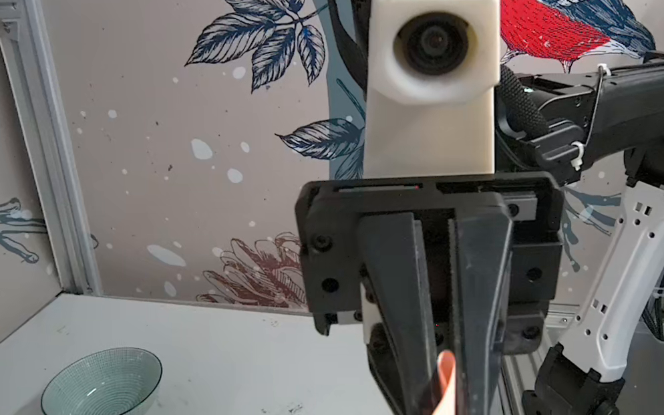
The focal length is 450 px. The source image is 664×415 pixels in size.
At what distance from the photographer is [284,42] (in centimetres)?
70.0

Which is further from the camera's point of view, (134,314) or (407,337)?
(134,314)

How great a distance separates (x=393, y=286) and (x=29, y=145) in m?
0.822

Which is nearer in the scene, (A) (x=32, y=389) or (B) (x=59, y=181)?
(A) (x=32, y=389)

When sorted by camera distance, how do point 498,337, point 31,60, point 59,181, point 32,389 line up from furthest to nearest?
point 59,181 → point 31,60 → point 32,389 → point 498,337

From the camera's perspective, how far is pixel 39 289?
2.833ft

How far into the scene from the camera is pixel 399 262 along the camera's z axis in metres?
0.141

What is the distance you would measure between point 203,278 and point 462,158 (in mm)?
786

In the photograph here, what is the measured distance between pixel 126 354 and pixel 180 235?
26.0 cm

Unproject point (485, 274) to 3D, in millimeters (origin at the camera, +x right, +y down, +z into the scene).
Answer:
(47, 19, 130)

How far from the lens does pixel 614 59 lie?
614mm

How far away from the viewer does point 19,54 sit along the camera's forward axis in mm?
752

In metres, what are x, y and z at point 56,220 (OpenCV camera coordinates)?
(-0.432, 0.022, 0.858)

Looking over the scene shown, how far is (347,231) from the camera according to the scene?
16.3 centimetres

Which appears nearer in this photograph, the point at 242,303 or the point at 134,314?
the point at 134,314

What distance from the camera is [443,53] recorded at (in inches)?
4.61

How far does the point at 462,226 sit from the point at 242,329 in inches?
26.15

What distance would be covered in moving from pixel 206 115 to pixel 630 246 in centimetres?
62.9

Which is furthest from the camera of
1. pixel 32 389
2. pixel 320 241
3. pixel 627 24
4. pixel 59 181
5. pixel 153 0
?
pixel 59 181

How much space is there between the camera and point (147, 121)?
788 millimetres

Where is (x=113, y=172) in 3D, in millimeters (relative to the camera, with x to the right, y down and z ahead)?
(-338, -52, 834)

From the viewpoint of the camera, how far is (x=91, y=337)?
2.466 feet

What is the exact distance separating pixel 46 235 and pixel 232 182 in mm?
328
